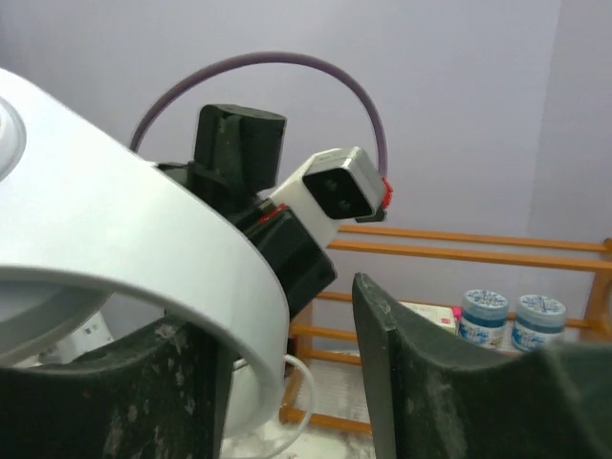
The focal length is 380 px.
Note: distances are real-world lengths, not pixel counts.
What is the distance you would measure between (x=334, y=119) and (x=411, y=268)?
1.161 ft

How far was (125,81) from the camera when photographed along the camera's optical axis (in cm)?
70.3

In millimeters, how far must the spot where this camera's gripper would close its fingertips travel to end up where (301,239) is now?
88

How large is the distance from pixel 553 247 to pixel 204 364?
2.099 ft

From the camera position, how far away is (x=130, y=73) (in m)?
0.70

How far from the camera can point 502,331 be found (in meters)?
0.54

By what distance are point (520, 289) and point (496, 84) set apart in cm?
43.5

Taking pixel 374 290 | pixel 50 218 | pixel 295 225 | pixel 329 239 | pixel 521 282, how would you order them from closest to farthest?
pixel 50 218 < pixel 374 290 < pixel 295 225 < pixel 329 239 < pixel 521 282

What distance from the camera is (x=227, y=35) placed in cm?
68.4

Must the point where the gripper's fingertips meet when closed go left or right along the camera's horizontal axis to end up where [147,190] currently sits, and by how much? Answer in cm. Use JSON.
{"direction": "left", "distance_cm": 3.2}

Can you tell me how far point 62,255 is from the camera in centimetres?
6.9

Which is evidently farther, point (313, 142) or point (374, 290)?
point (313, 142)

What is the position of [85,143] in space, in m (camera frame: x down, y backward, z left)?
(-0.020, -0.083, 0.050)

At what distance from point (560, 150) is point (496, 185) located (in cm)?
12.7

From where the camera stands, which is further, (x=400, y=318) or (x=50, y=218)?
(x=400, y=318)

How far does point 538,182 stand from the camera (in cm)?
76.2

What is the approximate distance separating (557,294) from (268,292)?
775 millimetres

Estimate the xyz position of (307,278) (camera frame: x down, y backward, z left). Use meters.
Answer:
(0.030, -0.241, 0.001)

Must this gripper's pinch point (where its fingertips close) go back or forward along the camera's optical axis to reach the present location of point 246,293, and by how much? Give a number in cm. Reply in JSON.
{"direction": "back", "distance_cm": 4.9}

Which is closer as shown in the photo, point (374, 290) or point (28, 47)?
point (374, 290)

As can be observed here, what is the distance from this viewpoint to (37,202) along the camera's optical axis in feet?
0.23

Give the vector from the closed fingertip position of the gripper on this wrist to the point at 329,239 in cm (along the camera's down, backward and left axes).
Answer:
(-1.4, -11.7, -2.0)

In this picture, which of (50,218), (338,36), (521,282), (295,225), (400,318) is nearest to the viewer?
(50,218)

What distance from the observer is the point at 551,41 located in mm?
689

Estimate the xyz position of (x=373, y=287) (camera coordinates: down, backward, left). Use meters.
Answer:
(0.018, -0.120, -0.021)

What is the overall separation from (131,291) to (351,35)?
2.355ft

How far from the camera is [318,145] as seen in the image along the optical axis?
2.371 feet
